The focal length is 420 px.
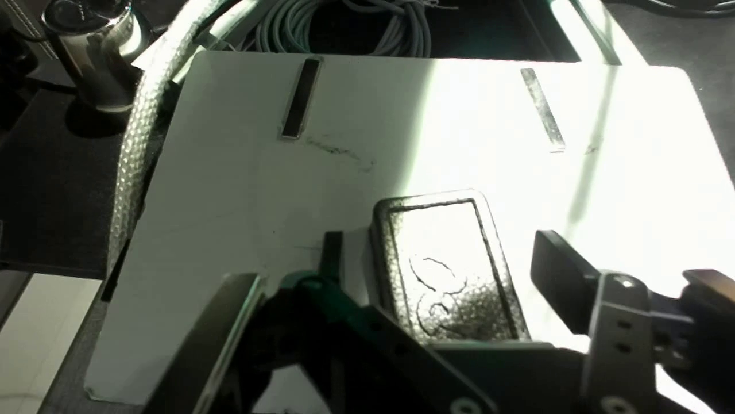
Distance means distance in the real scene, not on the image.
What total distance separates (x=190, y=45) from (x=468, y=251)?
22.9 cm

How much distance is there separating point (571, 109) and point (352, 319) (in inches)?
8.02

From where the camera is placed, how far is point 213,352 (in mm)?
90

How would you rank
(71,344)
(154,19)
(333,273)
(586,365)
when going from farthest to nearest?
(71,344) → (154,19) → (333,273) → (586,365)

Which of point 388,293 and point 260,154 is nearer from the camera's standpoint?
point 388,293

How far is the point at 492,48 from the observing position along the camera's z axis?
330 mm

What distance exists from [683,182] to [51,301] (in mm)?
1428

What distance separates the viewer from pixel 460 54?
32.6 centimetres

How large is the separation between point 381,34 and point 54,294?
1.28 metres

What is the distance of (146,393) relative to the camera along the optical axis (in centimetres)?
17.2

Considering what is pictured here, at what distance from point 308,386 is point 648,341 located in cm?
12.9

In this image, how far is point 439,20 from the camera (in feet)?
1.11

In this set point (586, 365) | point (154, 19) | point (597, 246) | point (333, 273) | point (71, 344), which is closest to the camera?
point (586, 365)

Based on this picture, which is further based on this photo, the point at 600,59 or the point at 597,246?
the point at 600,59

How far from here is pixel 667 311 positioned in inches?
4.52

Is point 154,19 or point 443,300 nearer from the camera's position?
point 443,300

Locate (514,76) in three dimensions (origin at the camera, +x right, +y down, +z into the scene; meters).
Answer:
(0.088, -0.078, 0.252)

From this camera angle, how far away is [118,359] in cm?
17.9

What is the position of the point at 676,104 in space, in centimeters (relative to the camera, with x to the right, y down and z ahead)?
(17.5, -5.8, 23.9)

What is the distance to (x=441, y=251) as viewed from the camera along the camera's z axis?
0.548 ft

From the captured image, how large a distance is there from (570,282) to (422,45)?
230 mm

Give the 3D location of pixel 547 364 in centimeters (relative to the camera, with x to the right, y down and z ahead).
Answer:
(3.9, 3.4, 9.1)

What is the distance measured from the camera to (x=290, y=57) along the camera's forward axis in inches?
10.30
